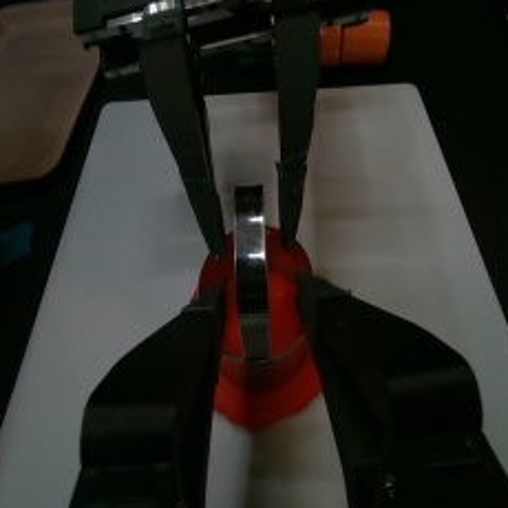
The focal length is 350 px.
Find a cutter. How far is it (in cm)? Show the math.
Location: (252, 250)
Edge pixels: (235, 278), (266, 276)
Size in the image = sqrt((266 - 235)^2 + (278 - 276)^2) = 31 px
True size: about 1.1 cm
Distance = focal length * true size / size in the image = 350 * 1.1 / 31 = 12.4 cm
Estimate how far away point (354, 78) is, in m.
0.292
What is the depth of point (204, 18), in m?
0.151
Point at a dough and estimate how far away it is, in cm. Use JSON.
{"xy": [259, 394], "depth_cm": 16.5}
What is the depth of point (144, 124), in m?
0.280
